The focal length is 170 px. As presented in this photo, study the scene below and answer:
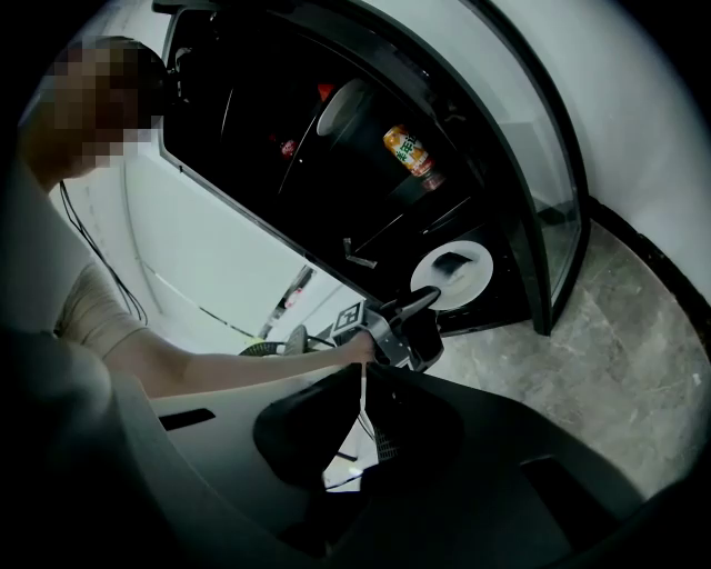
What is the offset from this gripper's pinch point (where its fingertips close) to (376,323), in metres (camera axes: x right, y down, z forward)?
(0.027, 0.004, 0.127)

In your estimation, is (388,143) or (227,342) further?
(227,342)

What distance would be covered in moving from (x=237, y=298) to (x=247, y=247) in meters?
0.72

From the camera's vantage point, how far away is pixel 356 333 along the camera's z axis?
25.0 cm

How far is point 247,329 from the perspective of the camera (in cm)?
184.1

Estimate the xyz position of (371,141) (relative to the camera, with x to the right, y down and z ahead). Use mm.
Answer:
(25, -365, 356)

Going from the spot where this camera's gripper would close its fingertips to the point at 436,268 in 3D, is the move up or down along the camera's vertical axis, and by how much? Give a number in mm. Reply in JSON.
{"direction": "up", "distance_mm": 82}

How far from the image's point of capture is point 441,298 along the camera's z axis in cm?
26.8

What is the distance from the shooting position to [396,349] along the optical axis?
208 millimetres

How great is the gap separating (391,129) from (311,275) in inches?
43.49

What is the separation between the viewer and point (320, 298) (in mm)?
1040

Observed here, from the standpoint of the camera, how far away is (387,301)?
467mm

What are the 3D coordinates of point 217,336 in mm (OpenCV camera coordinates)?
(-2336, 846, 2162)

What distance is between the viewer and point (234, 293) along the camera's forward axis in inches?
54.01

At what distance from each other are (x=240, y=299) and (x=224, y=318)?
2.189 feet

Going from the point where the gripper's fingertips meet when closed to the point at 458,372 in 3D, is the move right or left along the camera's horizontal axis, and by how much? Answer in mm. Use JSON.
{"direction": "right", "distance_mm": 314}

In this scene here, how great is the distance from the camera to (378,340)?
22.7 cm

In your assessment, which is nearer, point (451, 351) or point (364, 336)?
point (364, 336)

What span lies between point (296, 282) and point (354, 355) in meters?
1.12

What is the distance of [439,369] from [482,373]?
0.501ft

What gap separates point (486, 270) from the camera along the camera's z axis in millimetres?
227

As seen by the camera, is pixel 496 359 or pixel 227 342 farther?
pixel 227 342

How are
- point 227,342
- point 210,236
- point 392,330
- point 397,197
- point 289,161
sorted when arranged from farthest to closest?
1. point 227,342
2. point 210,236
3. point 397,197
4. point 289,161
5. point 392,330

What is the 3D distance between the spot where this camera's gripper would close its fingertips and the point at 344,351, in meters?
0.13

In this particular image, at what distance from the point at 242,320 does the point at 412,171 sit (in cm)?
214.8

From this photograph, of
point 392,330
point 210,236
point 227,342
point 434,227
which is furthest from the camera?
point 227,342

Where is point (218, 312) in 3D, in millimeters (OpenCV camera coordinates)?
(-1738, 352, 1662)
